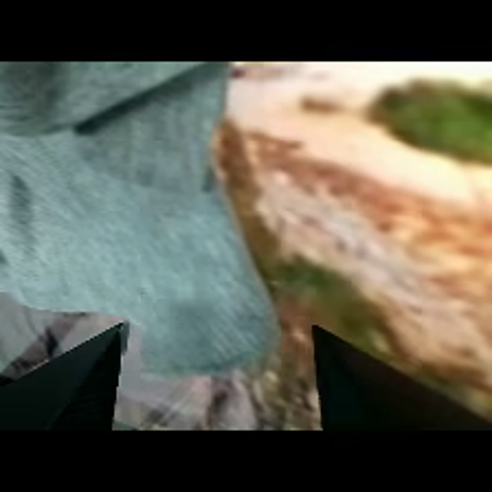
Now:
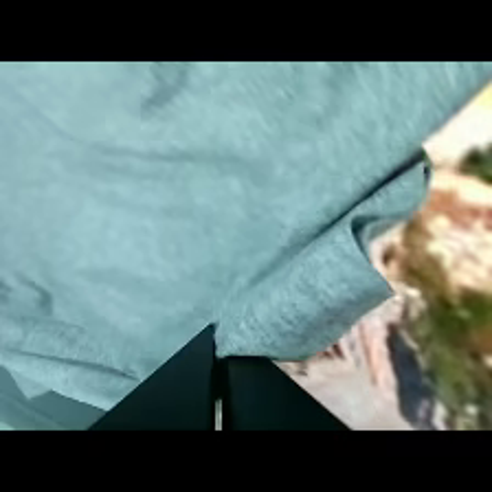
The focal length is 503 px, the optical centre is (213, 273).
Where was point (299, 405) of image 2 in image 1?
on the gripper
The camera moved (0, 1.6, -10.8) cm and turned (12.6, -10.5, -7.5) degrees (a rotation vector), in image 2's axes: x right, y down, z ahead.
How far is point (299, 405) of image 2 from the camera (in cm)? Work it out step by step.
In image 1: it moves with the camera, so can't triangulate
Estimated depth ≈ 15.0 cm
